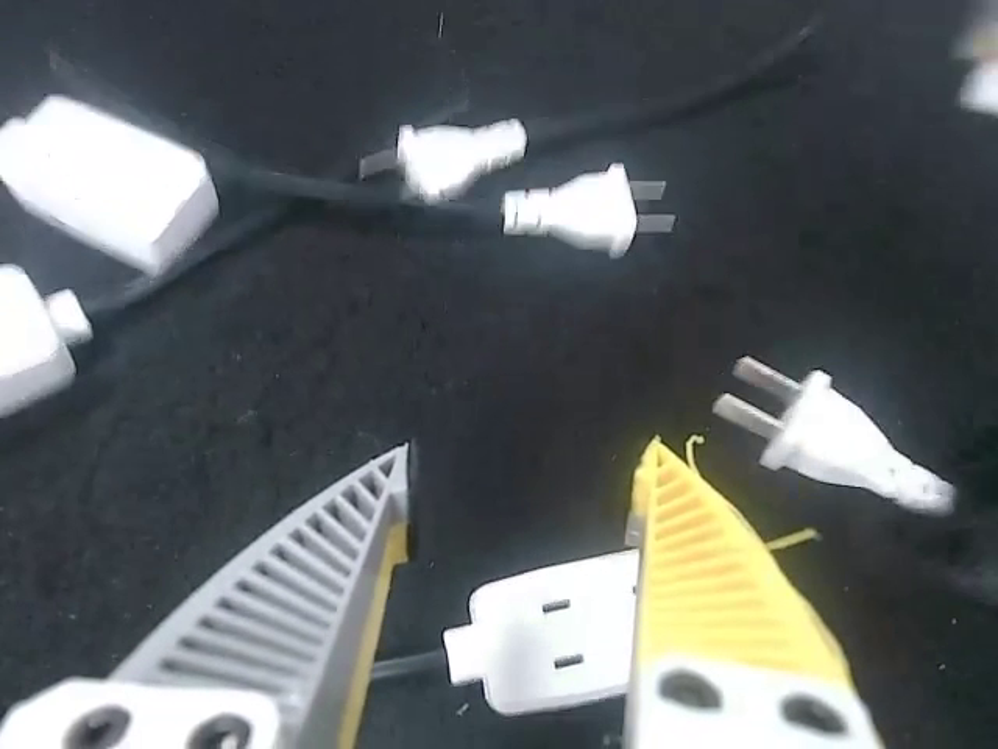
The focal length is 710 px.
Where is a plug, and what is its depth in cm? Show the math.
Location: (590, 214)
Edges: (577, 177), (595, 248)
Size in the image = √((595 − 577)² + (248 − 177)²) = 73 px
Actual size ≈ 2.3 cm
Depth = focal length × actual size ÷ size in the image = 710 × 2.3 ÷ 73 = 22.4 cm
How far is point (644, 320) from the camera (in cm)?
21.1
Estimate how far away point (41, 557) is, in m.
0.163
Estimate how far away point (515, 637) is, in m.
0.156
